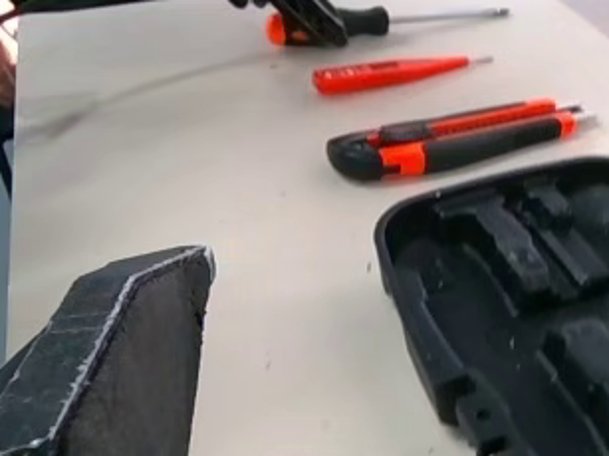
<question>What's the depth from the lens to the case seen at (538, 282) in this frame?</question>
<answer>About 29.9 centimeters.</answer>
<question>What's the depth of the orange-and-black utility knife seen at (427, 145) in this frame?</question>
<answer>About 39.8 centimeters.</answer>
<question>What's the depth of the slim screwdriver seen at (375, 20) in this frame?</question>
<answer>About 51.5 centimeters.</answer>
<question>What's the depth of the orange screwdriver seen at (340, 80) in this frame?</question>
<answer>About 46.1 centimeters.</answer>
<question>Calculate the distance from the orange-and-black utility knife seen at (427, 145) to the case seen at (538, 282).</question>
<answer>It comes to 12.5 centimeters.</answer>
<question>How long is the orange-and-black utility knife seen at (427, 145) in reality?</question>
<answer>It's 14.6 centimeters long.</answer>
